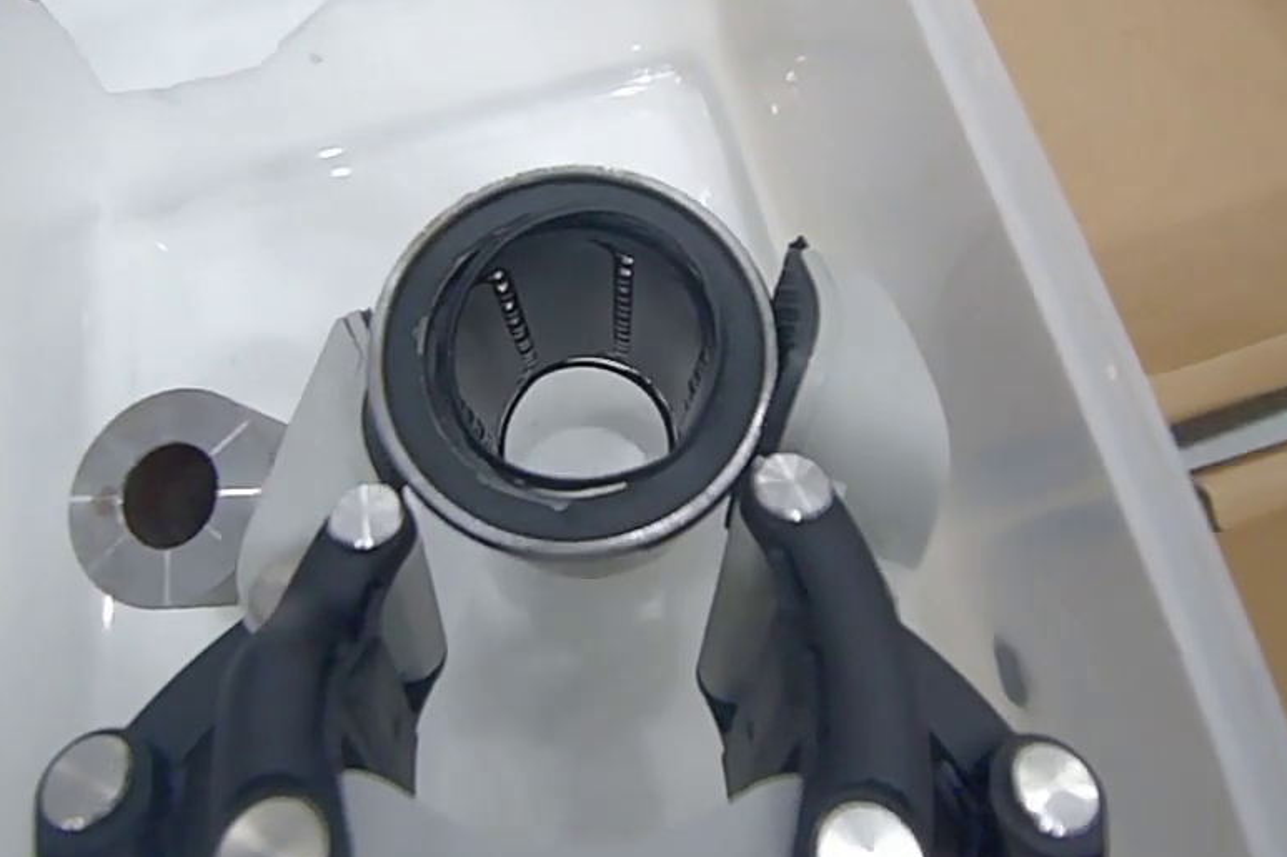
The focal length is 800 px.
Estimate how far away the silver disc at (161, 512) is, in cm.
13.1
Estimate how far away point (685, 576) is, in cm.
17.3
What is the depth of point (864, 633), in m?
0.075
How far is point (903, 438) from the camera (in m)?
0.097
